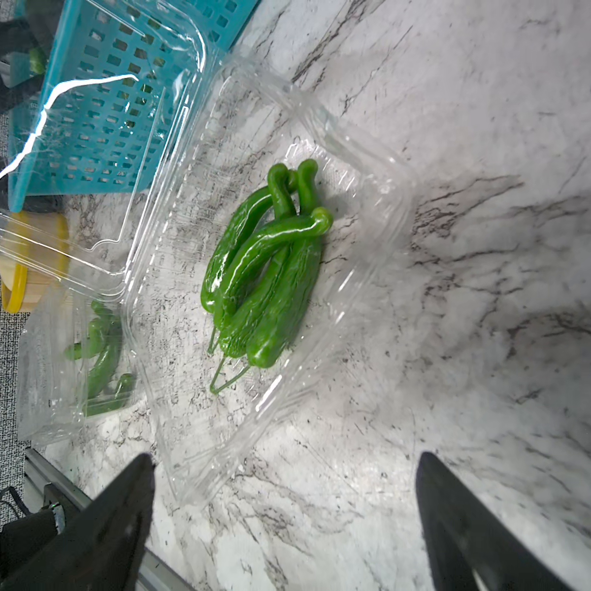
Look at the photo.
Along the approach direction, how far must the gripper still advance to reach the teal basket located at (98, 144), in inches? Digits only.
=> 8.6
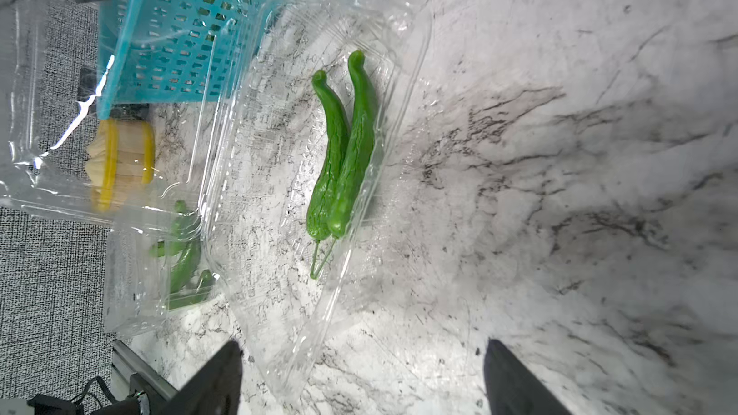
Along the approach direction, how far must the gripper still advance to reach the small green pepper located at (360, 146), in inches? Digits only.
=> 3.9
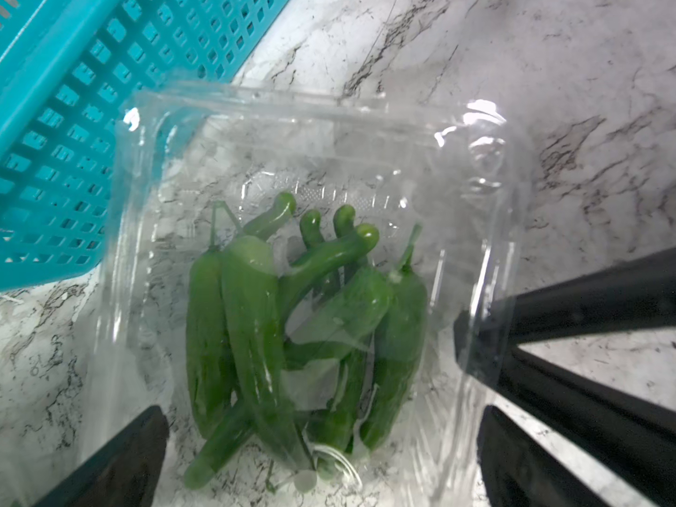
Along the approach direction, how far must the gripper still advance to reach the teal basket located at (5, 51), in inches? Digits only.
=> 9.2
